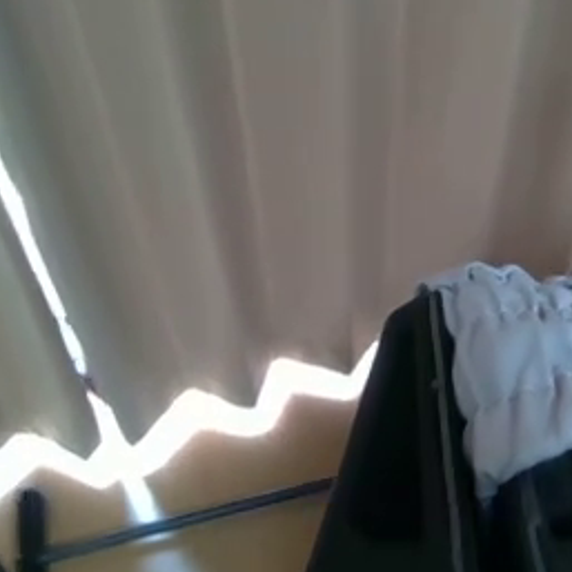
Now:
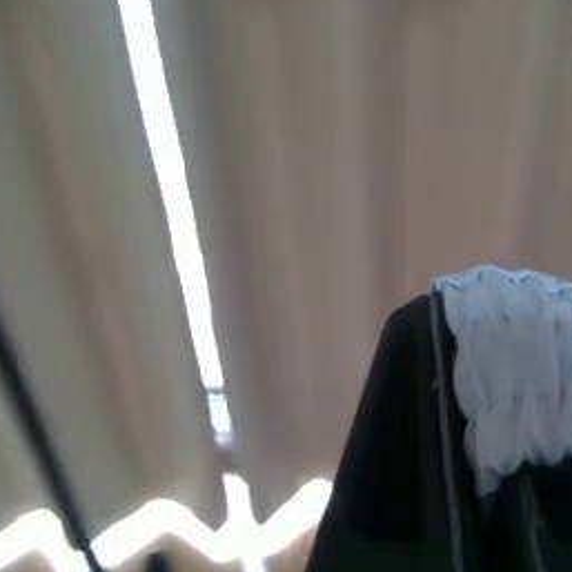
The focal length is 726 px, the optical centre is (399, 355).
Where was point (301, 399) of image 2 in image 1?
[154, 310]
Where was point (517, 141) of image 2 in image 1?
[334, 5]
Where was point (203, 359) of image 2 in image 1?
[38, 269]
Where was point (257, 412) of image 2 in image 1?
[105, 324]
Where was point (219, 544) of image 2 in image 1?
[94, 470]
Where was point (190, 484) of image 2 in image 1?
[51, 414]
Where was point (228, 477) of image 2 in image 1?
[93, 400]
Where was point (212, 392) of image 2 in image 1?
[57, 307]
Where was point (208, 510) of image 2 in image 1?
[75, 438]
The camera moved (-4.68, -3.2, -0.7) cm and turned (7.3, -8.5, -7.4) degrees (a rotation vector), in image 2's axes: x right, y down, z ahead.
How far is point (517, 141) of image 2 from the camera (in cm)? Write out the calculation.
In image 1: (334, 5)
Lens distortion: small
With the camera's turn undone = (334, 5) rotated by (-7.3, 8.5, 7.4) degrees = (480, 114)
Disparity in x = 480 − 517 = -37 px
Pixels from centre = 480 − 399 = 81 px
Depth = (focal length × move right − pixels from centre × move ahead) ÷ disparity = (726 × (-4.68) − 81 × (-0.7)) ÷ (-37) = (-3397.68 − (-56.7)) ÷ (-37) = -3340.98 ÷ (-37) = 90.3 cm
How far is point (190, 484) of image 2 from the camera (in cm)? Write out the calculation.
In image 1: (51, 414)
Lens distortion: small
With the camera's turn undone = (51, 414) rotated by (-7.3, 8.5, 7.4) degrees = (161, 465)
Disparity in x = 161 − 190 = -29 px
Pixels from centre = 161 − 399 = -238 px
Depth = (focal length × move right − pixels from centre × move ahead) ÷ disparity = (726 × (-4.68) − (-238) × (-0.7)) ÷ (-29) = (-3397.68 − 166.6) ÷ (-29) = -3564.28 ÷ (-29) = 122.9 cm
